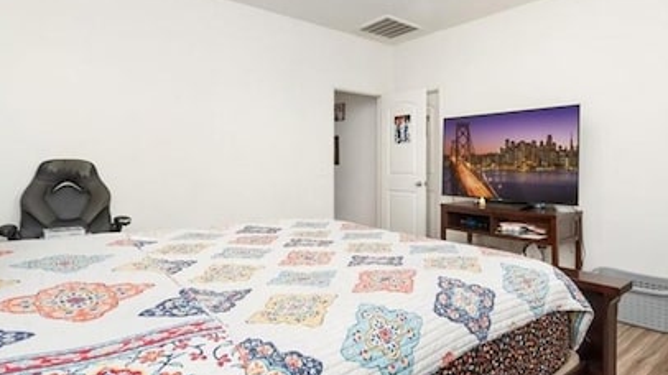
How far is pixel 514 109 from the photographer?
3.72 meters

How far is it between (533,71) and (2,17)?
12.9 ft

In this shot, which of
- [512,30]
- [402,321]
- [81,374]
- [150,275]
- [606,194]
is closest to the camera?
[81,374]

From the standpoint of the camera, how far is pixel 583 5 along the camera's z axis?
3116 mm

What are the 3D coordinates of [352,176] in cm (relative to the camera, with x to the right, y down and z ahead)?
(30, -15, 574)

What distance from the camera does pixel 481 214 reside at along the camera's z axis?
3570 millimetres

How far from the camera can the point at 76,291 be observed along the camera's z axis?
129 centimetres

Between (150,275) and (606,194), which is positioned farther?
(606,194)

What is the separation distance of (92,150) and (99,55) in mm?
700

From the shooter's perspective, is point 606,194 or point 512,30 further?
point 512,30

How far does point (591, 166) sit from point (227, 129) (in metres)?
3.15

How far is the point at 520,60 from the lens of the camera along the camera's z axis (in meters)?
3.64

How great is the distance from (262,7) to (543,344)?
12.4ft

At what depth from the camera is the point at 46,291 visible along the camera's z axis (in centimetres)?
131

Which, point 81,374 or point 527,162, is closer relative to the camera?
point 81,374

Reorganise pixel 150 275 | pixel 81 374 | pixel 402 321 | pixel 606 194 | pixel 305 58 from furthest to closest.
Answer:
pixel 305 58, pixel 606 194, pixel 150 275, pixel 402 321, pixel 81 374

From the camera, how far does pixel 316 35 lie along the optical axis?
175 inches

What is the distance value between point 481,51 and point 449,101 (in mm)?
603

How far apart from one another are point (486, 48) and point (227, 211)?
9.46ft

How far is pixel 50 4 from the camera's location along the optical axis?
10.6 feet

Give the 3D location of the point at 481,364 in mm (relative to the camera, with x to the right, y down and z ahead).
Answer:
(385, 454, 1062)

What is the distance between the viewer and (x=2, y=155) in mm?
3164

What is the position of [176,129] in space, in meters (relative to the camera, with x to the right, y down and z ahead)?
(-1.24, -0.49, 3.75)
